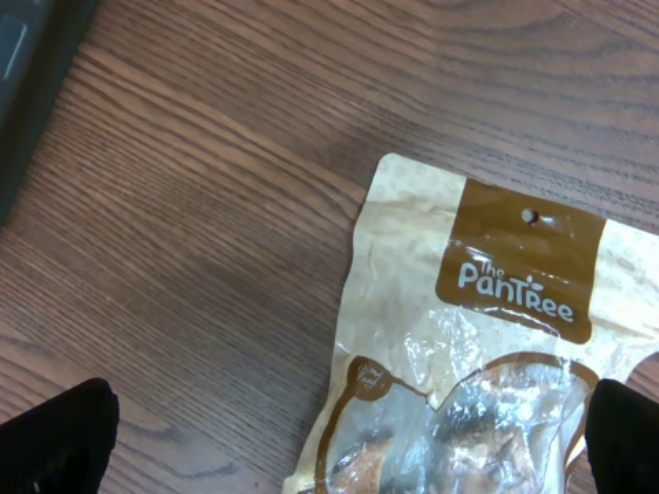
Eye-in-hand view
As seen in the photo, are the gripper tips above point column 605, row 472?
Yes.
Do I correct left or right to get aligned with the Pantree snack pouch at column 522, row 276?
Right, I think.
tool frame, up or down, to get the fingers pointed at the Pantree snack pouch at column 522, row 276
Shift down.
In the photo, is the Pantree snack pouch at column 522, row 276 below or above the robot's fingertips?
In the photo, the Pantree snack pouch at column 522, row 276 is above the robot's fingertips.
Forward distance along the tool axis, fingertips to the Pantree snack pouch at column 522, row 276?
Around 11 centimeters forward.
